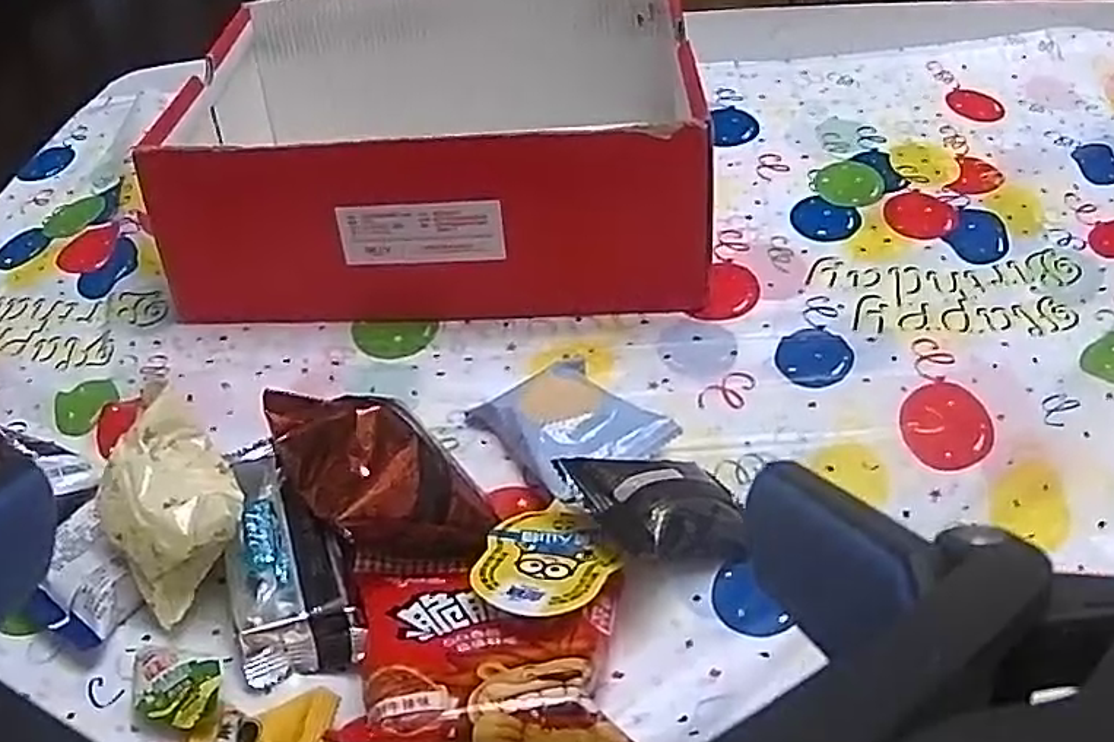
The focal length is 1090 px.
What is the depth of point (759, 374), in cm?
48.3
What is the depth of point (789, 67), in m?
0.749
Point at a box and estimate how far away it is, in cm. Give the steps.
Location: (447, 148)
Edges: (136, 168), (708, 137)
Apparent size = √((708 − 136)² + (168 − 137)²) = 573 px
Physical size ≈ 27.7 cm
Distance = focal length × physical size ÷ apparent size = 1090 × 27.7 ÷ 573 = 52.7 cm
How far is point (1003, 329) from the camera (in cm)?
47.5
